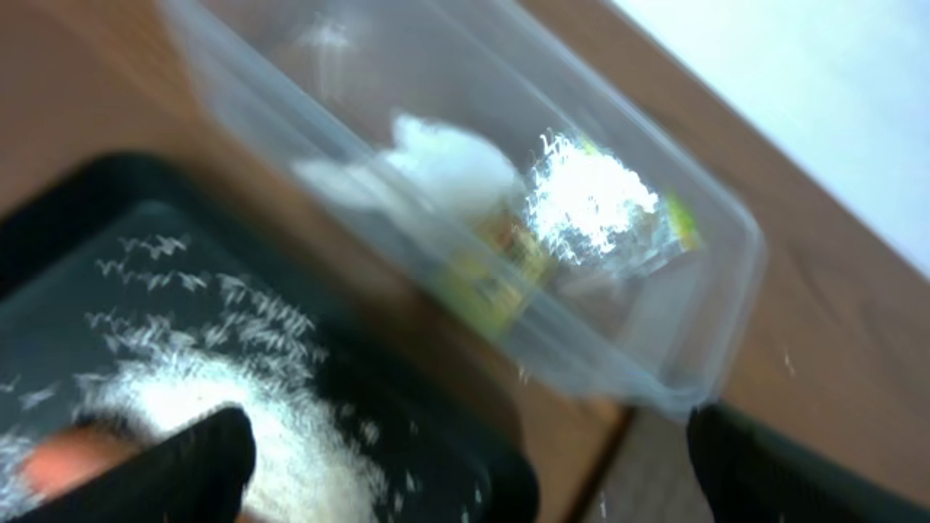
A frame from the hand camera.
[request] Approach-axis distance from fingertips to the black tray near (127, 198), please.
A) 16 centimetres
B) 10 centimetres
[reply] A
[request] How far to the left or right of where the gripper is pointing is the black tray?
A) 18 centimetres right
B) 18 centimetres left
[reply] B
